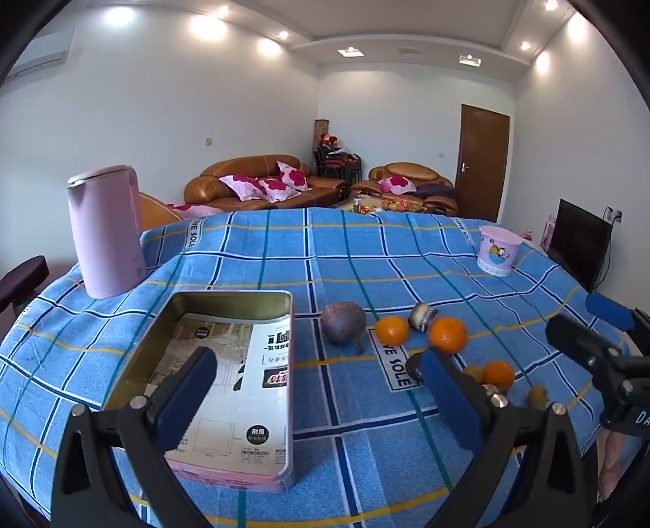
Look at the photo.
Pixel [382, 180] appears at a camera distance of 3342 millimetres.
Between pixel [228, 375] and pixel [323, 125], the one closer to the camera is pixel [228, 375].
Relative to the camera, pixel [118, 233] sits at a depth of 307 millimetres.
Comparing pixel [347, 421] with pixel [137, 262], the object at greater depth is pixel [137, 262].
The distance separating pixel [137, 262] and pixel [228, 375] is roughly 301 millimetres.
Looking through the camera, pixel [148, 353] is about 200 millimetres away.
